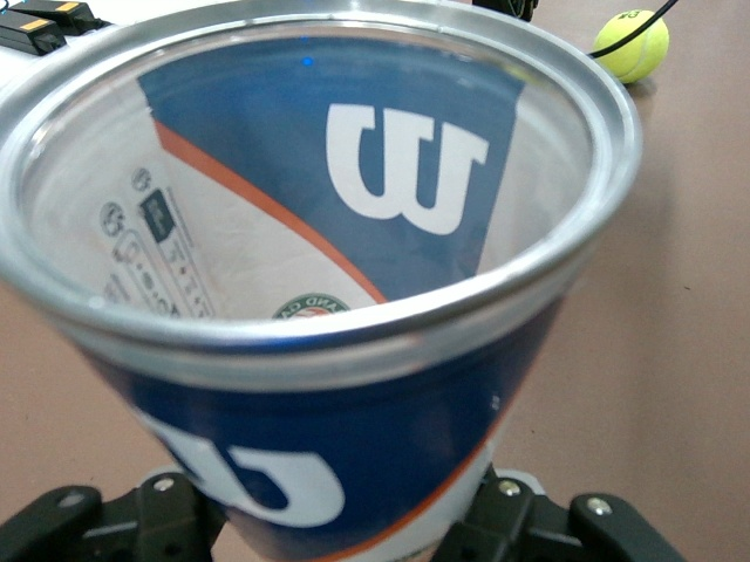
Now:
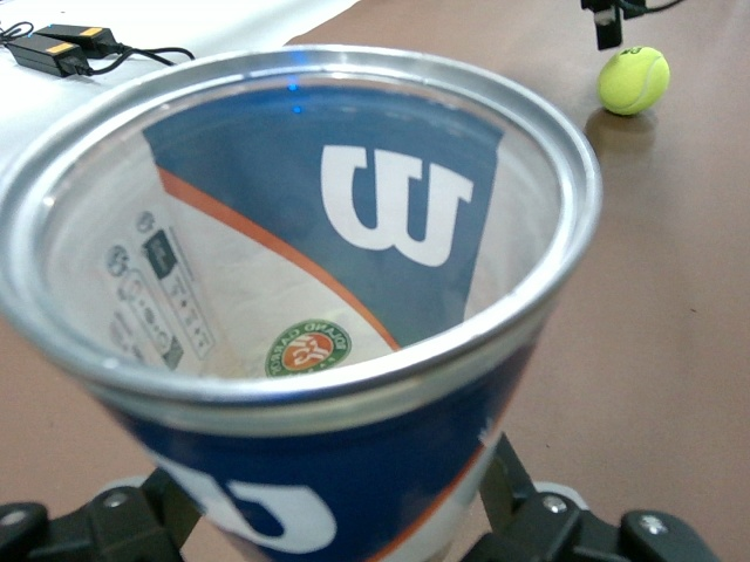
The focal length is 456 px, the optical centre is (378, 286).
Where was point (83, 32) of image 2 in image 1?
[59, 7]
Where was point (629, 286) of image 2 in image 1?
[622, 264]
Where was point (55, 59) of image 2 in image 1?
[30, 36]
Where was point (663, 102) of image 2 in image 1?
[662, 69]
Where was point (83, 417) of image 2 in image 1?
[61, 409]
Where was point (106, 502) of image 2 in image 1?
on the gripper
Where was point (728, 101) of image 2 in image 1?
[731, 66]
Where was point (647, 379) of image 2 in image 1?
[637, 361]
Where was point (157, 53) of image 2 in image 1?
hidden
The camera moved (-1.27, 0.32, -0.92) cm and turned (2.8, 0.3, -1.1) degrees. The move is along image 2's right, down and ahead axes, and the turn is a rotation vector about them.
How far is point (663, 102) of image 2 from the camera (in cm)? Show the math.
Match in image 1: (662, 69)
Lens distortion: small
Corrected for the turn = (662, 69) rotated by (-2.8, -0.3, 1.1) degrees = (657, 102)
Parallax in x = 657 − 663 = -6 px, too small to triangulate
Estimated depth ≈ 51.8 cm
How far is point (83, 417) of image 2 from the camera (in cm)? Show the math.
Match in image 1: (61, 409)
Lens distortion: small
Corrected for the turn = (61, 409) rotated by (-2.8, -0.3, 1.1) degrees = (50, 427)
Parallax in x = 50 − 83 = -33 px
Pixels from centre = 50 − 378 = -328 px
Depth = (focal length × move right − pixels from centre × move ahead) ÷ parallax = (456 × (-1.27) − (-328) × (-0.92)) ÷ (-33) = (-579.12 − 301.76) ÷ (-33) = -880.88 ÷ (-33) = 26.7 cm
